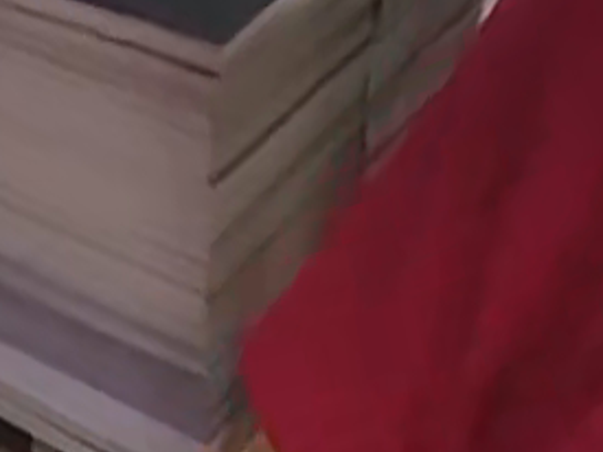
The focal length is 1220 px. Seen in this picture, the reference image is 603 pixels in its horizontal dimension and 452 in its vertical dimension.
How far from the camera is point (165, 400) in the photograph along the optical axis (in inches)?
57.62

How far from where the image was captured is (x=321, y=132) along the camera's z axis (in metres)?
1.514

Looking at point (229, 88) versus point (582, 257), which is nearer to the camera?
point (582, 257)

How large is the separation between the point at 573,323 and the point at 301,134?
4.136 ft

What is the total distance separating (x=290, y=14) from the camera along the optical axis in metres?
1.267

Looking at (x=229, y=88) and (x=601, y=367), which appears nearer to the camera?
(x=601, y=367)

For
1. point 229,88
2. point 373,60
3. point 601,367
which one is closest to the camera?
point 601,367

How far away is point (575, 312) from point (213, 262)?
1.060 m

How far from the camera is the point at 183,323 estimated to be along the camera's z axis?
1360mm

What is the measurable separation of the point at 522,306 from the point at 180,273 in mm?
1068

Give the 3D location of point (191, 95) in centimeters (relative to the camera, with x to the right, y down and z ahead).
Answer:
(-10.9, -12.9, 121.9)

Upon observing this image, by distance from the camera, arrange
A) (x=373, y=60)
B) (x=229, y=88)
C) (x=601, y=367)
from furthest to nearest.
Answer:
(x=373, y=60)
(x=229, y=88)
(x=601, y=367)

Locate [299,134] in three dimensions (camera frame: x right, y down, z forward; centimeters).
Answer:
(-0.4, -10.7, 146.2)

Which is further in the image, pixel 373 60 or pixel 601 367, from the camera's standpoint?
pixel 373 60

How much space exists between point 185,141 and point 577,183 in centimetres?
110.4

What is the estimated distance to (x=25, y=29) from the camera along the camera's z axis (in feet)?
4.062

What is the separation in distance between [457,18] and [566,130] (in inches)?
65.07

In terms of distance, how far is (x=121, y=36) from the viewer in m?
1.157

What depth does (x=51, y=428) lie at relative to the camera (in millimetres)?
1597

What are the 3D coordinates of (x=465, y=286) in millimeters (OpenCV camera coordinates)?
(32, 12, 249)

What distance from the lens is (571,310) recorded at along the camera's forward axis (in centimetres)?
22.3

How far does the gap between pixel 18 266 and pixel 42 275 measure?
0.038 meters

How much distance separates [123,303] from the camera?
138.3cm
